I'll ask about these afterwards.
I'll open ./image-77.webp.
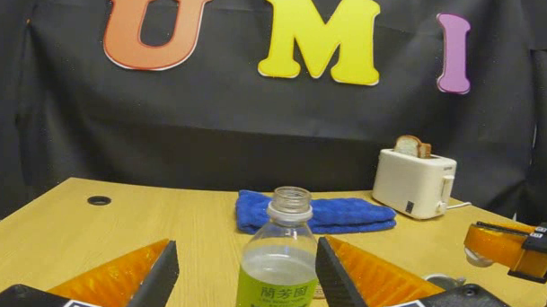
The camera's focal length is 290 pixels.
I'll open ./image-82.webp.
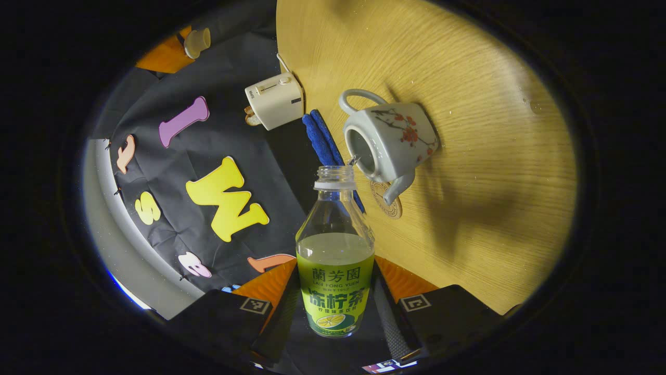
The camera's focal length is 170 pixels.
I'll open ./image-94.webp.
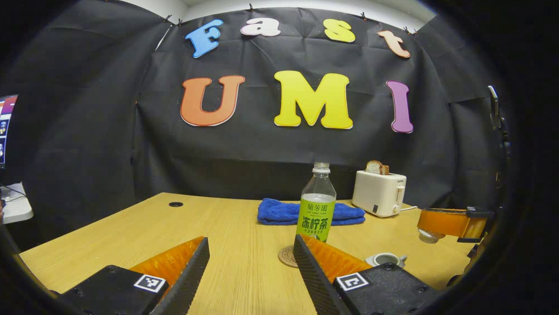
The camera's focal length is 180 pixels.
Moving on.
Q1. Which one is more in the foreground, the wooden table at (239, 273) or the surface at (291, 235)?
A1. The wooden table at (239, 273).

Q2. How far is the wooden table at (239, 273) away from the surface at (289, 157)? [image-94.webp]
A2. 0.50 m.

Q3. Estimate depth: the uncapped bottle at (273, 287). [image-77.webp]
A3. 0.15 m.

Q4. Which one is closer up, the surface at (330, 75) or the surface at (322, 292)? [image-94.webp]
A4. The surface at (322, 292).

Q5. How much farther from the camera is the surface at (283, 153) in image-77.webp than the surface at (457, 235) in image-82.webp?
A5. 0.56 m.

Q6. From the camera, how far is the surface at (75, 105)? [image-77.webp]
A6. 0.60 m.

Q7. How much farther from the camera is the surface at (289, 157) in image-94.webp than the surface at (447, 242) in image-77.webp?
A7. 0.21 m.

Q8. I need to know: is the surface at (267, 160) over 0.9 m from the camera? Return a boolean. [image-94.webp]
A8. False

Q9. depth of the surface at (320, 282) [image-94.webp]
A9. 0.08 m.

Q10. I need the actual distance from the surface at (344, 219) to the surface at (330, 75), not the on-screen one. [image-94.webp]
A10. 0.65 m.

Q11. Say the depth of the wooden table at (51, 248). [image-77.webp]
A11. 0.30 m.

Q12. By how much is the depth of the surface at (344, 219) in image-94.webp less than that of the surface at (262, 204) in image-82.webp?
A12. 0.16 m.

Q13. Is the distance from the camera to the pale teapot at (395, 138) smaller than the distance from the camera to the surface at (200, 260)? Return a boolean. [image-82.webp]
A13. True

